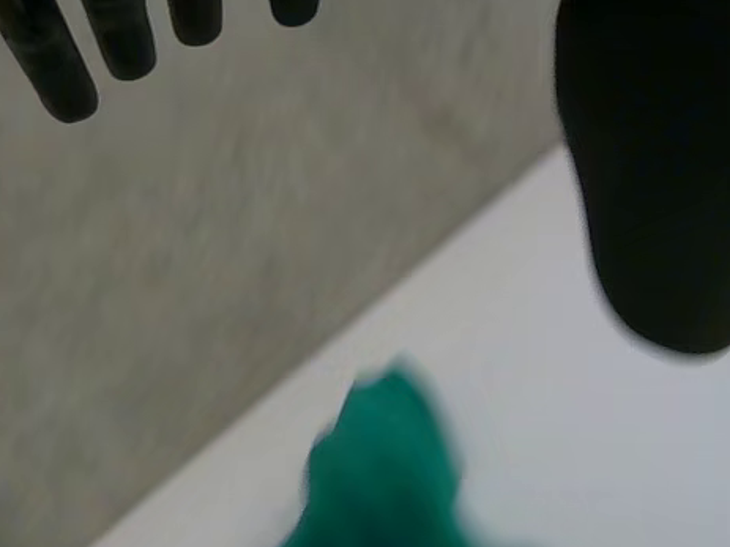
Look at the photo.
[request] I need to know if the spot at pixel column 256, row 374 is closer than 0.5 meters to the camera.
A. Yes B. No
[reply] B.
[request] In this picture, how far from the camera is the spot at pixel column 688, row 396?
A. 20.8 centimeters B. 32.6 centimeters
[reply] B.
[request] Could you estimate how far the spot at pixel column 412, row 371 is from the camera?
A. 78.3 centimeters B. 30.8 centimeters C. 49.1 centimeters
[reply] C.
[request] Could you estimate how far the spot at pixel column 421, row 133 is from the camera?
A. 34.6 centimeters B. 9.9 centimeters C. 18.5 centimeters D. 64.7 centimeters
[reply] D.
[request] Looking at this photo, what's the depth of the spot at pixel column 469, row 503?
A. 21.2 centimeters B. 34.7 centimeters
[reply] B.
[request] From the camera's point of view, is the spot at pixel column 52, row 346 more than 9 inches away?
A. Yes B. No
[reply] A.
